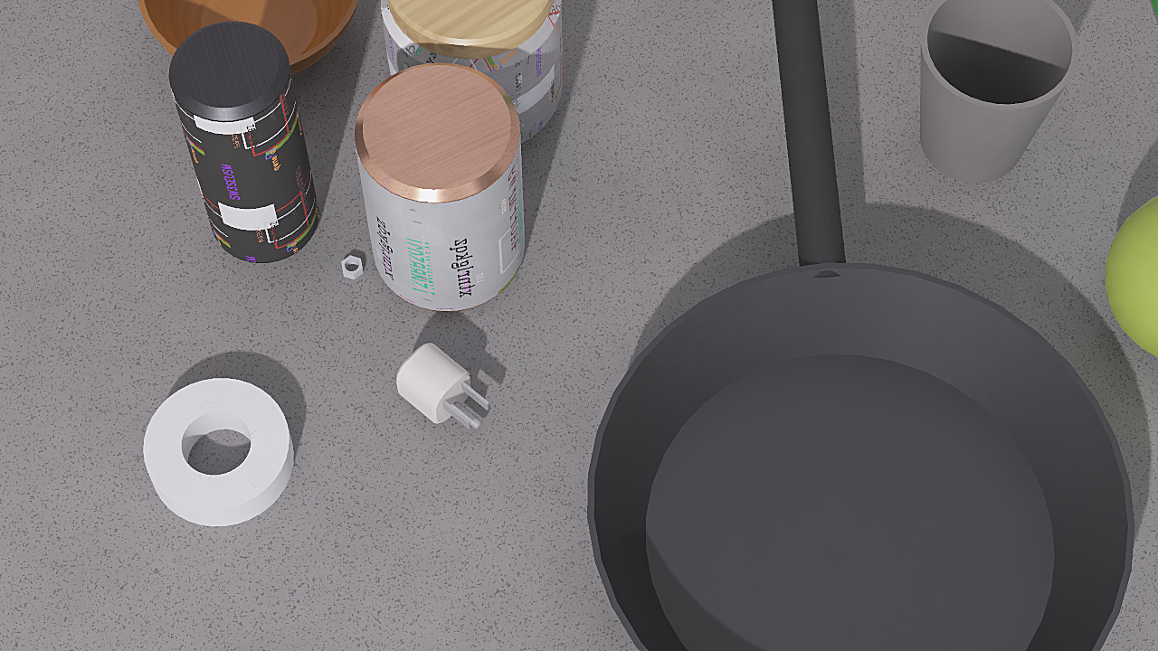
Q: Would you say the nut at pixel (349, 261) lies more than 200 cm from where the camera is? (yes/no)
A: No.
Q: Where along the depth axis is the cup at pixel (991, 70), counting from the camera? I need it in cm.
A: 109.2 cm.
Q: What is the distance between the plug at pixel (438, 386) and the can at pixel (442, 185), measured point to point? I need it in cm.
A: 9.9 cm.
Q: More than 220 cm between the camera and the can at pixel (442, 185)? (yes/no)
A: No.
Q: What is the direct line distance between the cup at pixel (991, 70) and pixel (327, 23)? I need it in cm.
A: 33.7 cm.
